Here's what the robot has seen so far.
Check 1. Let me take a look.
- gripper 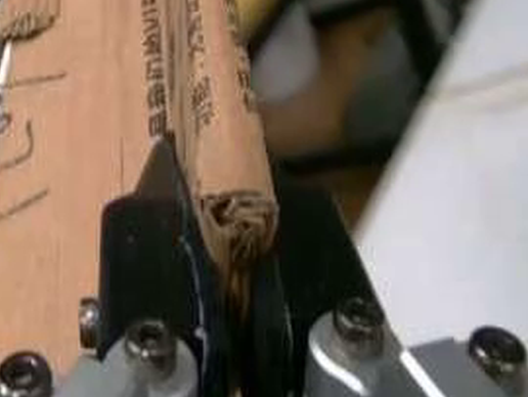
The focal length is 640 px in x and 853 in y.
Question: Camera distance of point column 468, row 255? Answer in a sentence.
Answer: I'd estimate 0.404 meters.

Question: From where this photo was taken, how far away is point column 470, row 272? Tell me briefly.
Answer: Somewhere near 0.394 meters.

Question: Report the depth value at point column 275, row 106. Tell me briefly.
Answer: Roughly 2.711 meters.

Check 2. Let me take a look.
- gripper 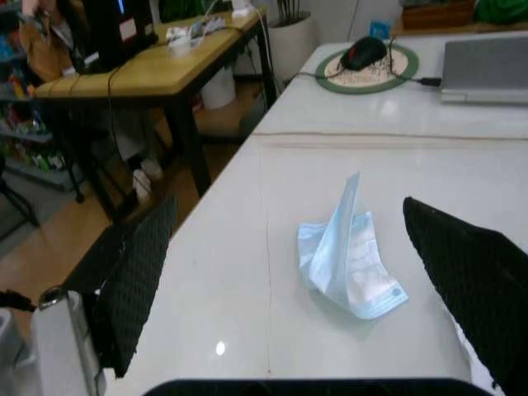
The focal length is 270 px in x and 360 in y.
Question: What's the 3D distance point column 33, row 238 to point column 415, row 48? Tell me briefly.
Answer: Estimated: 2.367 meters.

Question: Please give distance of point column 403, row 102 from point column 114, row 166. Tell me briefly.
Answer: Estimated: 1.892 meters.

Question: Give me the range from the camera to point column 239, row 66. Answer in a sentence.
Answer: The depth is 2.756 meters.

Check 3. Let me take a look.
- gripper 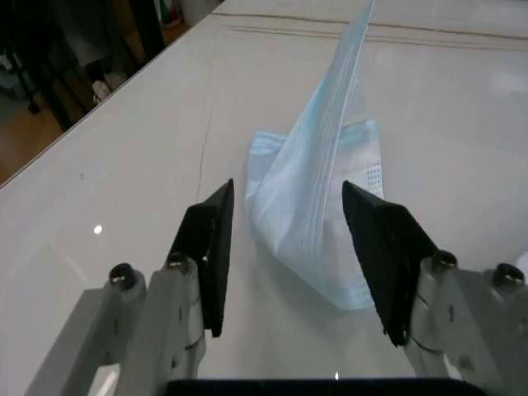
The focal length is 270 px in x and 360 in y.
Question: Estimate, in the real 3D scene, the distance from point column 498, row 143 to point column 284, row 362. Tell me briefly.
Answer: Best guess: 0.183 meters.

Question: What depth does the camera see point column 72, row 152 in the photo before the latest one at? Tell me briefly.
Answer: Looks like 1.487 meters.

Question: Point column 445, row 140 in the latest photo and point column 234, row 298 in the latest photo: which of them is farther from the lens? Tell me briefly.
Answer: point column 445, row 140 in the latest photo

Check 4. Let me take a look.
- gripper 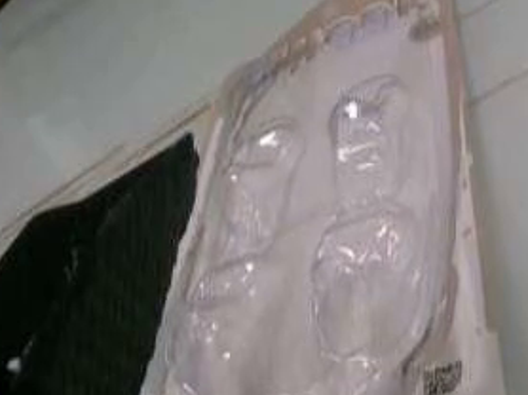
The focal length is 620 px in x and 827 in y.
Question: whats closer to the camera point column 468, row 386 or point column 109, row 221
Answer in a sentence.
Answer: Point column 109, row 221 is the nearer one.

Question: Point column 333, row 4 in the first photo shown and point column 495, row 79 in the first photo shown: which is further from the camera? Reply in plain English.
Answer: Looks like point column 333, row 4 in the first photo shown.

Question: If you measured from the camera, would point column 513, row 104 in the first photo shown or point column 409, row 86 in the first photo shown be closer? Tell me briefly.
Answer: Point column 513, row 104 in the first photo shown.

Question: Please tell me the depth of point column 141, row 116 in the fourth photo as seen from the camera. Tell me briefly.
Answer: Depth: 0.350 meters.

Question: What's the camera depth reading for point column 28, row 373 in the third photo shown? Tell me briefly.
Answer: Approximately 0.132 meters.

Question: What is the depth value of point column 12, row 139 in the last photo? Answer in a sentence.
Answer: That's 0.476 meters.

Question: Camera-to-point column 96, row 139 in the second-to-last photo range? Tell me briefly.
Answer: Estimated at 0.230 meters.

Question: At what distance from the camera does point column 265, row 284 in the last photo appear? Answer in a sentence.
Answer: Point column 265, row 284 in the last photo sits about 0.192 meters away.

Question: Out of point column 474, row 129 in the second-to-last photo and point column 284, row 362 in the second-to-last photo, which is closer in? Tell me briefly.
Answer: point column 284, row 362 in the second-to-last photo

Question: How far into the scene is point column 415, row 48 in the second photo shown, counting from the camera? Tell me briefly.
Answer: Looks like 0.579 meters.

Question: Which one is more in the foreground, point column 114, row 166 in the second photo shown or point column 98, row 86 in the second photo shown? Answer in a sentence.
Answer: Point column 98, row 86 in the second photo shown sits closer.

